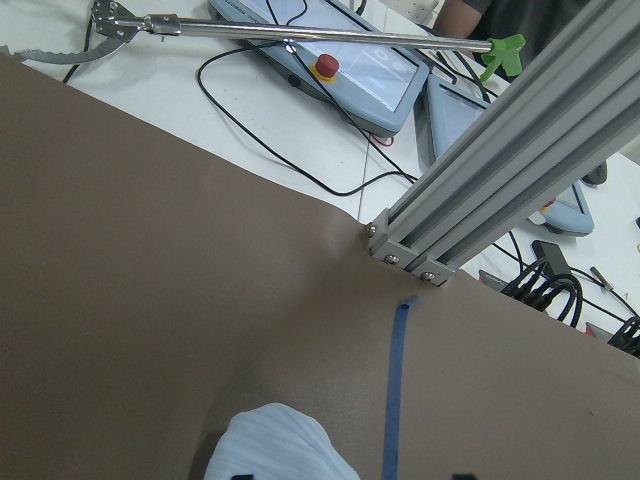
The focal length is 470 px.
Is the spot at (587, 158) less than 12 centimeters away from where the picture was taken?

nope

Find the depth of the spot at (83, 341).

The spot at (83, 341) sits 22.4 centimeters from the camera.

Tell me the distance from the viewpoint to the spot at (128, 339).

The distance between the lens and the spot at (128, 339) is 23.4 centimeters.

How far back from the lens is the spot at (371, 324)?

The camera is separated from the spot at (371, 324) by 31.0 centimeters.

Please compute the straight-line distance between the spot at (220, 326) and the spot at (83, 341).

The vector from the spot at (220, 326) to the spot at (83, 341) has a length of 6.9 centimeters.

